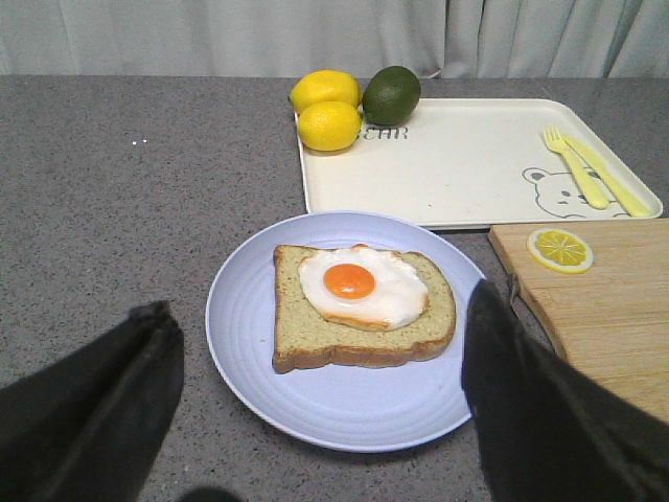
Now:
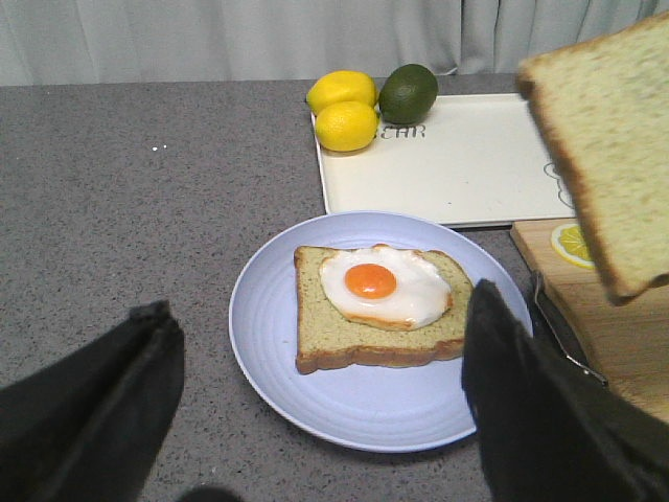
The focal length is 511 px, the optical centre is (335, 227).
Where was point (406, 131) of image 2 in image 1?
[388, 132]
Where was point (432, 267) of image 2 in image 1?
[410, 268]
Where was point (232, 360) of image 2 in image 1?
[208, 358]
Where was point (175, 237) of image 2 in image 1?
[152, 233]
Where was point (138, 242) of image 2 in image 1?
[115, 237]
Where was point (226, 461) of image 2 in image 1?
[199, 460]
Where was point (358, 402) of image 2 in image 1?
[333, 401]
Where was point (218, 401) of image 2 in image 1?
[193, 399]
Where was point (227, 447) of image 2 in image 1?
[200, 446]
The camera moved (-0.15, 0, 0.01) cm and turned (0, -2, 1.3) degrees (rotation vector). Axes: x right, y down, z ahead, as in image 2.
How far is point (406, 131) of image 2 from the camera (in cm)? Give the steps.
Match in image 1: (388, 132)
Lens distortion: small
With the camera's turn undone = (388, 132) rotated by (0, 2, -1.3) degrees = (404, 130)
Disparity in x = 404 - 406 = -2 px, too small to triangulate
Depth ≈ 64.5 cm
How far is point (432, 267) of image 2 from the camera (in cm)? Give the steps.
Match in image 1: (410, 268)
Lens distortion: small
With the camera's turn undone = (410, 268) rotated by (0, 2, -1.3) degrees = (429, 266)
Disparity in x = 429 - 432 = -3 px, too small to triangulate
Depth ≈ 41.7 cm
